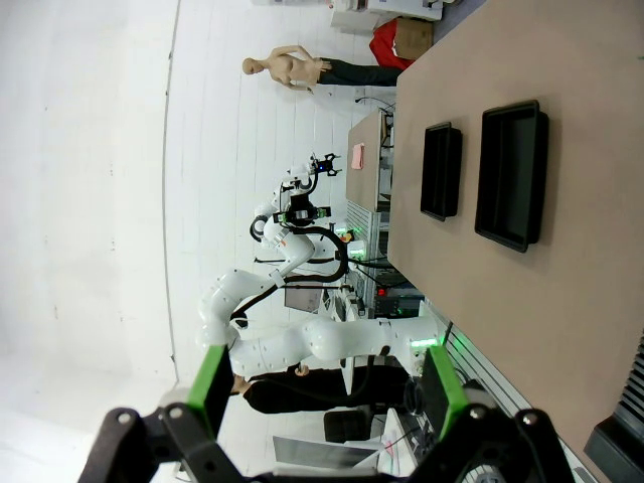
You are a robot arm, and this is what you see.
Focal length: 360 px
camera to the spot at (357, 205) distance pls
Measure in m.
~2.53 metres.
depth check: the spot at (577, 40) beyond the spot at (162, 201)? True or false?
False.
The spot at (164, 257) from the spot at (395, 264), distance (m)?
~3.06 metres.
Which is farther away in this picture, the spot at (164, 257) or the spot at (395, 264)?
The spot at (164, 257).
